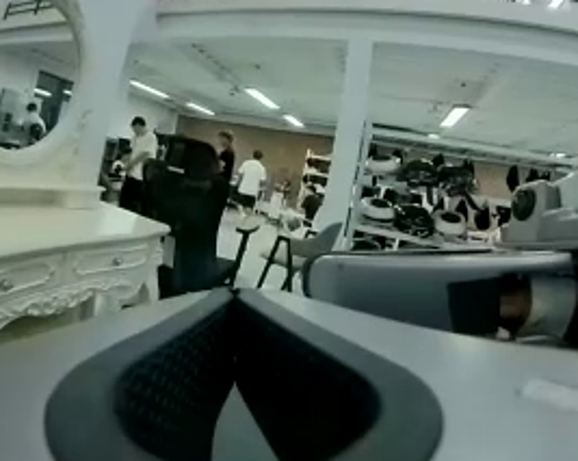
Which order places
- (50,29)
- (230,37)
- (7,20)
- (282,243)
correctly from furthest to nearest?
(230,37), (282,243), (50,29), (7,20)

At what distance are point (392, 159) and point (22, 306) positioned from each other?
2881 millimetres

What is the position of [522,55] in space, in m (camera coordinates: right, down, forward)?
(2.042, -1.319, 2.263)

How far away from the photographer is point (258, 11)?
2701 mm

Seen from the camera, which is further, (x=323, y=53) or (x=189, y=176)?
(x=323, y=53)

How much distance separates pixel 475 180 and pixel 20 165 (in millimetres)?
3262

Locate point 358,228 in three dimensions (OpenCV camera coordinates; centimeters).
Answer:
(60.3, -0.9, 291.5)

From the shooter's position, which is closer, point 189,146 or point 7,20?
point 7,20

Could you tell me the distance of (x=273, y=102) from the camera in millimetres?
5180

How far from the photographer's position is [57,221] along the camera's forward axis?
91.7cm

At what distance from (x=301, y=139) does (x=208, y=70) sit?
2.188m

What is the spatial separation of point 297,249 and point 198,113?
386.5 centimetres

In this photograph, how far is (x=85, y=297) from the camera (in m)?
0.933

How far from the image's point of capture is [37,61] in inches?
32.86

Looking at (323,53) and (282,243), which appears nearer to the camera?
(282,243)

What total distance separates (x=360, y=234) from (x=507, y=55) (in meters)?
2.014

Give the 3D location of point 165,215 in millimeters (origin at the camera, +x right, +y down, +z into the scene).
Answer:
(-610, -58, 1567)

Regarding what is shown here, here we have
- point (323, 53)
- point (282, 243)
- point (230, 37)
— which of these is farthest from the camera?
point (323, 53)

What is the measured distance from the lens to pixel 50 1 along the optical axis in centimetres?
75.6

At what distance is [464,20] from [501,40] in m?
0.357

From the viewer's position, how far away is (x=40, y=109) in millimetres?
920

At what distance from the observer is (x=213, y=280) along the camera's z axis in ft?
5.605

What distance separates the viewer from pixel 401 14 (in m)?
2.395
